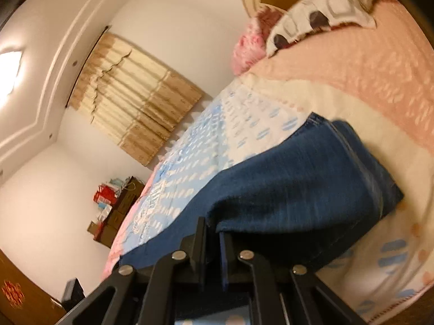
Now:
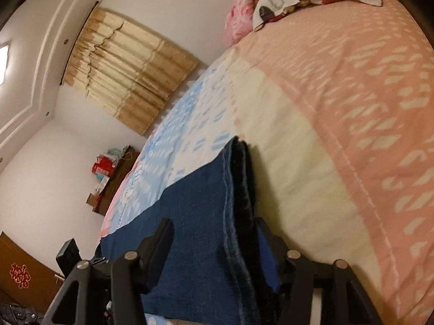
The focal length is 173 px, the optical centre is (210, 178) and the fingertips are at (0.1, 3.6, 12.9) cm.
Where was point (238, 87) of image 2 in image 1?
[281, 94]
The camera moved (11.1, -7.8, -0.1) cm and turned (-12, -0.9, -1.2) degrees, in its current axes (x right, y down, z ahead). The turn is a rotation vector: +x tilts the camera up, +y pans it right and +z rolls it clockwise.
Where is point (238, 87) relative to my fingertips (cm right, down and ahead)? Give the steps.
Match in image 1: (281, 94)
Lens distortion: too large to triangulate
Depth ≈ 27.8 cm
Right of the camera ≈ 5.0 cm
Down from the camera ≈ -16.3 cm
From the fingertips = (right, down, depth) − fingertips = (5.0, -16.3, 27.8) − (0.1, 3.6, 12.9) = (4.9, -19.9, 14.9) cm
Would closing now pinch that exact spot? no
